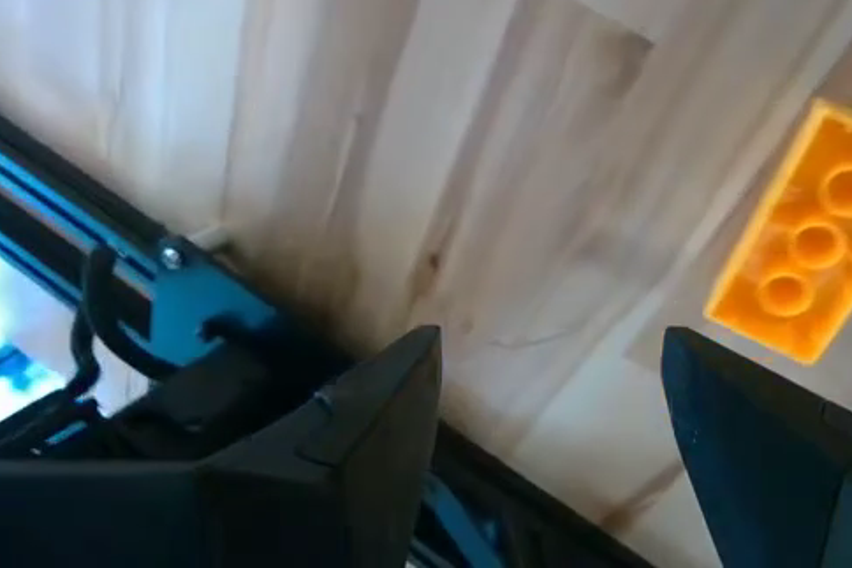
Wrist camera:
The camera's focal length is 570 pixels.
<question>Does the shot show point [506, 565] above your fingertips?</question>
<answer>No.</answer>
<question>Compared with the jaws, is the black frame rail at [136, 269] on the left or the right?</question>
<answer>Left, I think.</answer>
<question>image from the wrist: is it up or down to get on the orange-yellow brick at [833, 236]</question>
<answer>Up.</answer>
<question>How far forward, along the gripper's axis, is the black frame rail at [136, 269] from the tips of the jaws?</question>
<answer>About 6.1 inches.</answer>
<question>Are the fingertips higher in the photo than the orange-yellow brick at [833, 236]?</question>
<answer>No.</answer>
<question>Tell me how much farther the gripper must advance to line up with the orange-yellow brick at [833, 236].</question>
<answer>1.7 inches from the fingertips.</answer>
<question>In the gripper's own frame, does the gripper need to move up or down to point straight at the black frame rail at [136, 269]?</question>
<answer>You'd move down.</answer>
